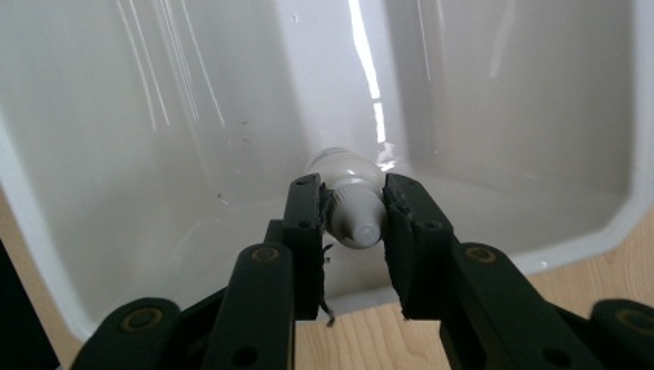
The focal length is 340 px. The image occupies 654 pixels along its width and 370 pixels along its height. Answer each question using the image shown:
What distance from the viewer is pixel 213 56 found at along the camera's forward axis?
20.2cm

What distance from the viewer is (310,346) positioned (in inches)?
9.63

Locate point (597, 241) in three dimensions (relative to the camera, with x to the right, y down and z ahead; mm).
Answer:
(86, 18, 105)

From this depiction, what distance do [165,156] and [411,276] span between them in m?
0.183

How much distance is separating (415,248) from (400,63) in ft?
0.537

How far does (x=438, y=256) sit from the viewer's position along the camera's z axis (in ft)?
0.257

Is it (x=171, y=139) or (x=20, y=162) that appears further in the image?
(x=171, y=139)

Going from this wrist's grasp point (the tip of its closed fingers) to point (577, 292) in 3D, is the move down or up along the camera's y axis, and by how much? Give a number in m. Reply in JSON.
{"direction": "down", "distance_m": 0.072}

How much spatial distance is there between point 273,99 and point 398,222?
14.6cm

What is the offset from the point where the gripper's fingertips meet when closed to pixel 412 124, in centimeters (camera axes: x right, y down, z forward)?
(4.8, -4.9, 10.6)

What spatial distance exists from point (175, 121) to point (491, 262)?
0.196m

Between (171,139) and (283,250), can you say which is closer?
(283,250)

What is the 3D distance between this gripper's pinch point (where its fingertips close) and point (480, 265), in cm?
5.0

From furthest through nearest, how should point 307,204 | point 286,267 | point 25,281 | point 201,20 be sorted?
point 25,281 → point 201,20 → point 307,204 → point 286,267

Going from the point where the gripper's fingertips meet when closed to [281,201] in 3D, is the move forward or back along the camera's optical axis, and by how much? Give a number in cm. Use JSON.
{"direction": "forward", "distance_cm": 10.9}

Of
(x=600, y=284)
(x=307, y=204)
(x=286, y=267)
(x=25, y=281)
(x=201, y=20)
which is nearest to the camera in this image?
(x=286, y=267)

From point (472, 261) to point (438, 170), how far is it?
0.163 metres

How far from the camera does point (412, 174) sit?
22.4 centimetres

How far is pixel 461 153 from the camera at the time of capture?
0.714 feet

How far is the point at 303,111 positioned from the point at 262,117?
2.6cm

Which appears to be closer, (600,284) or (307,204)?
(307,204)

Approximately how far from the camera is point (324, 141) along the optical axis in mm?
217

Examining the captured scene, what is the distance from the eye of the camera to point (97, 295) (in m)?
0.106

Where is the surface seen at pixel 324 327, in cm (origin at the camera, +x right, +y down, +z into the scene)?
(-0.1, 10.3, 24.3)

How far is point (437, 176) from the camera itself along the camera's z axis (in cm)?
22.2

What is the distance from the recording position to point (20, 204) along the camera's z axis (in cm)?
8.7

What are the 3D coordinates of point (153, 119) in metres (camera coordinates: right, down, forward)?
(-0.106, -0.041, 0.206)
